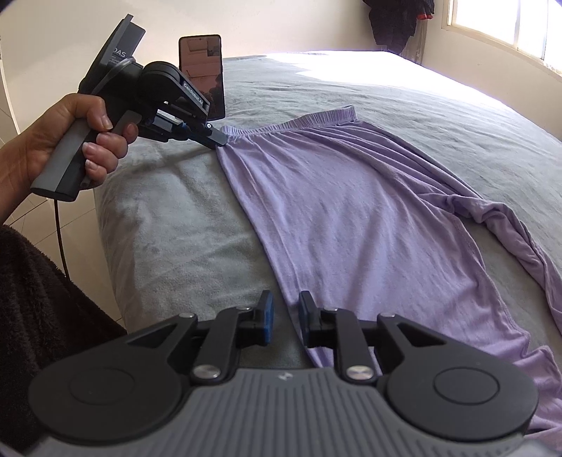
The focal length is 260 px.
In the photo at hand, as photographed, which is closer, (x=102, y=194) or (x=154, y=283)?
(x=154, y=283)

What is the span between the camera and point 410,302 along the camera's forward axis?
6.38 inches

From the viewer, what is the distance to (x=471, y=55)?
1.477 metres

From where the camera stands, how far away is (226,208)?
23.1cm

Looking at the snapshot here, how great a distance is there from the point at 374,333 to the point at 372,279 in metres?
0.097

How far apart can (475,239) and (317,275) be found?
169mm

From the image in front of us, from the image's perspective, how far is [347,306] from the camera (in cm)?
16.2

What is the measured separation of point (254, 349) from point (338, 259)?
89mm

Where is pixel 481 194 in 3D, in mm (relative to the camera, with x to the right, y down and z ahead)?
(256, -51, 265)

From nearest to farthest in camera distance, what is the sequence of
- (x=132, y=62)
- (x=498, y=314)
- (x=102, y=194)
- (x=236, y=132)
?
(x=498, y=314) → (x=132, y=62) → (x=102, y=194) → (x=236, y=132)

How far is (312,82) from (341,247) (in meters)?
0.563

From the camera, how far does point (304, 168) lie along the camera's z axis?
0.896ft

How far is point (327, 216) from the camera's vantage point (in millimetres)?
221

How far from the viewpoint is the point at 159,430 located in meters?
0.037

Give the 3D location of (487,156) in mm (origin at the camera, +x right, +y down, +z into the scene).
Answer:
(371, -141, 354)

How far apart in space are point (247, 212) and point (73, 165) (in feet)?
0.520

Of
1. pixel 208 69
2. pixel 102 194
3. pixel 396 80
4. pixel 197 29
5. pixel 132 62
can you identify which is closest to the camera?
pixel 132 62

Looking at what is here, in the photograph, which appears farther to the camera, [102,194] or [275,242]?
[102,194]

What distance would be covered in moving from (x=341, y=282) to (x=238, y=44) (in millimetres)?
1805

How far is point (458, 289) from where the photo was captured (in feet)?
0.545

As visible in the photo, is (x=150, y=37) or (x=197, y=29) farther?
(x=197, y=29)

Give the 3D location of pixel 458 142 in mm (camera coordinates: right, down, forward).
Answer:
(320, -166, 379)

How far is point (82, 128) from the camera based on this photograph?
15.8 centimetres
